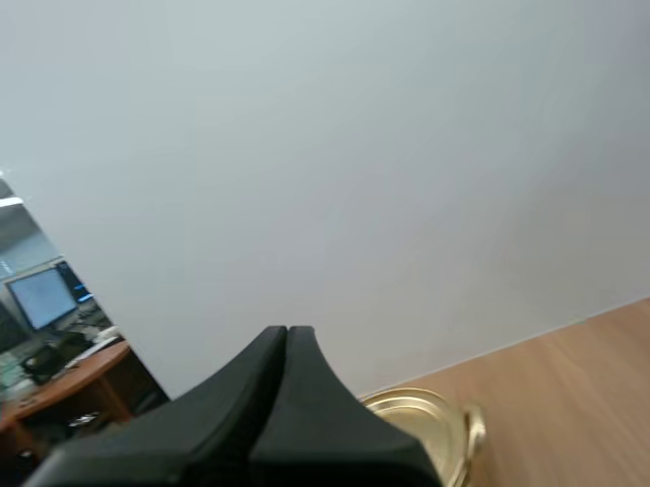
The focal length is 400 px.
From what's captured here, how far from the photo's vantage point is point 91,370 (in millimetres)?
1994

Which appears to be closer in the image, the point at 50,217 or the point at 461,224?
the point at 461,224

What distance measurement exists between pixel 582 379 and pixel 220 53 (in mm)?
522

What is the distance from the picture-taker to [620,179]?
43.4cm

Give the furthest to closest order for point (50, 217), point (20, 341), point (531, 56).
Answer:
1. point (20, 341)
2. point (50, 217)
3. point (531, 56)

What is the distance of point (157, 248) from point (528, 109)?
487 mm

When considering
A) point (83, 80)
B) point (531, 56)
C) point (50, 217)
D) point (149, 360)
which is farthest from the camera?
point (149, 360)

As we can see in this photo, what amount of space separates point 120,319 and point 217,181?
27.1 centimetres

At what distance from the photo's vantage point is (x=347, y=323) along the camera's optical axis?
536 mm

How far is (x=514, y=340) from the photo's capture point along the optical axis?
507 mm

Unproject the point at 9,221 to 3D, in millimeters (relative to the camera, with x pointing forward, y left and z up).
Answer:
(3245, 2678, 174)

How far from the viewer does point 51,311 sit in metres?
2.890

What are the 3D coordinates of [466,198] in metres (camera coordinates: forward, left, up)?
(0.464, -0.158, 0.052)

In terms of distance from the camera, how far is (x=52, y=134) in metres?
0.495

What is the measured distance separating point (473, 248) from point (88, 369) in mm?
2234

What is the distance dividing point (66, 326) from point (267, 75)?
3322mm

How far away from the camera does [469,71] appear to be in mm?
423

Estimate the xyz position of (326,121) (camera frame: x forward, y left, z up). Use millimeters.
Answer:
(456, 7, 140)

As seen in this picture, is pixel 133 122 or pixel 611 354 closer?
pixel 611 354

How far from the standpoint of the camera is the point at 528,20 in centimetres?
40.3

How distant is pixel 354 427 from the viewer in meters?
0.064

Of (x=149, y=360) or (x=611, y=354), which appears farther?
(x=149, y=360)

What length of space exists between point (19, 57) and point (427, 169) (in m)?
0.500
